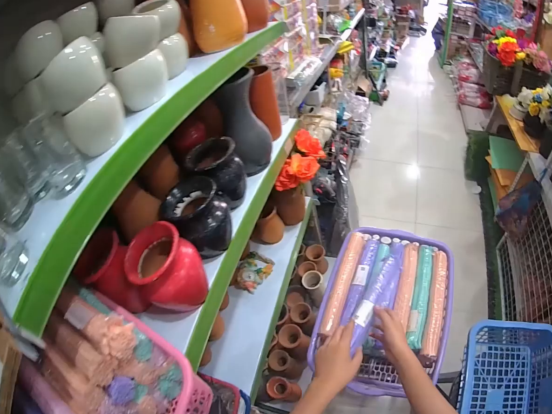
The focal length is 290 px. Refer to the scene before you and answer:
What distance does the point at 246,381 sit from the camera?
0.775 metres

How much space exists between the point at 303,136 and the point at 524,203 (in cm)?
113.8

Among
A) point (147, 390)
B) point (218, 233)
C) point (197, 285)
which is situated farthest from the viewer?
point (218, 233)

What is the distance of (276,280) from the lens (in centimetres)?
99.6

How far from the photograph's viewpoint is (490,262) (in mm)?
1382

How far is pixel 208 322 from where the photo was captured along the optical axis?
54.4 cm

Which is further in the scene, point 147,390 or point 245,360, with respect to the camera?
point 245,360

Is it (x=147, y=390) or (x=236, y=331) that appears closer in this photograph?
(x=147, y=390)

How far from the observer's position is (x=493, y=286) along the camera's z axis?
128.0cm

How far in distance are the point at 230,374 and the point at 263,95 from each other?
0.847m

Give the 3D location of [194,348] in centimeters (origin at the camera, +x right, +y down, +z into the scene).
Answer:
(-17.7, 27.7, 51.0)

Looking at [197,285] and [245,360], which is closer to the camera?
[197,285]

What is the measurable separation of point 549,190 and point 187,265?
1.430 meters

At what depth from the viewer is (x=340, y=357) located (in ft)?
1.453

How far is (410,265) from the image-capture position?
0.701m

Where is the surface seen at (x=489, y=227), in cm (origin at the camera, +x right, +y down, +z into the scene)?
(145.1, 13.9, 155.5)

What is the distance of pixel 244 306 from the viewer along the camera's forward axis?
3.155 ft

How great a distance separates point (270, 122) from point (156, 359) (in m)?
0.652

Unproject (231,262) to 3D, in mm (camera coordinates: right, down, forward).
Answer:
(-100, 121, 619)

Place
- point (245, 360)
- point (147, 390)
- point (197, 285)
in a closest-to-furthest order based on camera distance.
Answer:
1. point (147, 390)
2. point (197, 285)
3. point (245, 360)

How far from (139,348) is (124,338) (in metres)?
0.045

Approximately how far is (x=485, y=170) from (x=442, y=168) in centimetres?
38.0

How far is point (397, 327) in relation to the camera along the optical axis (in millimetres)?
476
